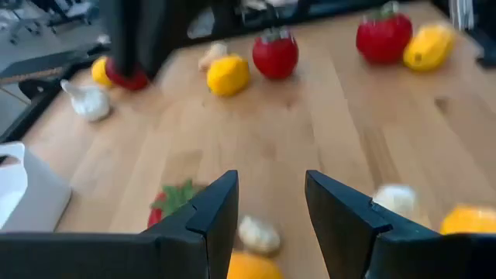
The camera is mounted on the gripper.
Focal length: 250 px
Of left or right, which half of the picture lacks the part of the white basket located at x=35, y=192?
right

Assuming they are the same real size, which would fill more of this camera's frame, the whitish garlic bulb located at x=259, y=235 or the red fruit located at x=276, y=46?
the whitish garlic bulb

Looking at a transparency of this image from its reverse side, is the white basket located at x=35, y=192 to the left or right?
right

Sliding a ruler held flat across the picture from its bottom edge upward, which of the whitish garlic bulb or the red fruit located at x=276, y=46 does the ruler reach first?
the whitish garlic bulb

